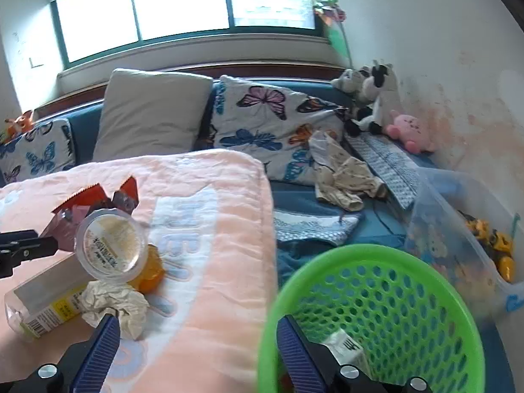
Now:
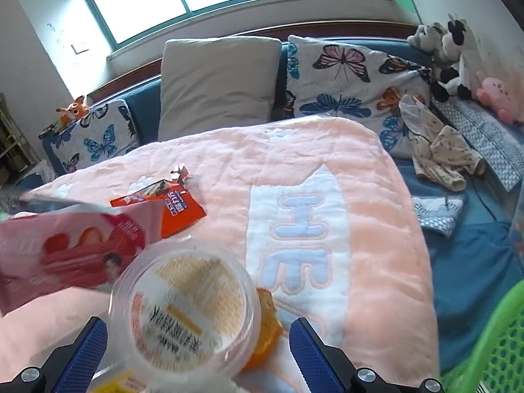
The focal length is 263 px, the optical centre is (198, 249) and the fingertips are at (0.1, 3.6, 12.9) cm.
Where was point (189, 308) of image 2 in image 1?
[111, 241]
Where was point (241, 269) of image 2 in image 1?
[140, 227]
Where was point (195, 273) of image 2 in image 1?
[116, 224]
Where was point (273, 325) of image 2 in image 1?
[159, 268]
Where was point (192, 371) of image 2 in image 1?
[111, 274]
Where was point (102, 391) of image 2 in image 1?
[56, 306]
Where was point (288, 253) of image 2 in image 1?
[174, 235]
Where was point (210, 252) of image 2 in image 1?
[124, 216]
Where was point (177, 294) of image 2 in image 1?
[106, 232]
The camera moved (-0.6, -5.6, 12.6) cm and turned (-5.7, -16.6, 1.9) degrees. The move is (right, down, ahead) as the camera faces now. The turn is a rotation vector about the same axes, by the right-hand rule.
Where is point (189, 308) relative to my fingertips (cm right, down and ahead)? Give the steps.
In image 1: (111, 241)
Lens distortion: small
Without the rotation = (111, 241) rotated by (5.7, 16.6, -1.9) degrees = (189, 217)
Shift in y = 217 - 308 = -91 px
Pixels from centre = 217 - 249 = -32 px
Depth = (focal length * move down - pixels from centre * move ahead) / shift = (263 * (-5.6) - (-32) * 12.6) / (-91) = (-1472.8 - (-403.2)) / (-91) = -1069.6 / (-91) = 11.8 cm
Right of the camera = (x - centre x) * depth / focal length = (189 - 198) * 11.8 / 263 = -0.4 cm
Down from the camera = (y - centre y) * depth / focal length = (308 - 249) * 11.8 / 263 = 2.6 cm
Offset = (right, down, depth) - fingertips = (-0.4, 2.6, 11.8) - (0.1, 3.6, 12.9) = (-0.5, -1.0, -1.1) cm
Between the fingers? maybe
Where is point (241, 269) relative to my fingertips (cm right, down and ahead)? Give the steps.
In image 1: (140, 227)
Lens distortion: small
Without the rotation = (140, 227) rotated by (5.7, 16.6, -1.9) degrees = (216, 202)
Shift in y = 202 - 269 = -67 px
Pixels from centre = 202 - 249 = -47 px
Depth = (focal length * move down - pixels from centre * move ahead) / shift = (263 * (-5.6) - (-47) * 12.6) / (-67) = (-1472.8 - (-592.2)) / (-67) = -880.6 / (-67) = 13.1 cm
Right of the camera = (x - centre x) * depth / focal length = (241 - 198) * 13.1 / 263 = 2.1 cm
Down from the camera = (y - centre y) * depth / focal length = (269 - 249) * 13.1 / 263 = 1.0 cm
Offset = (right, down, depth) - fingertips = (2.1, 1.0, 13.1) - (0.1, 3.6, 12.9) = (2.0, -2.6, 0.2) cm
Between the fingers? no
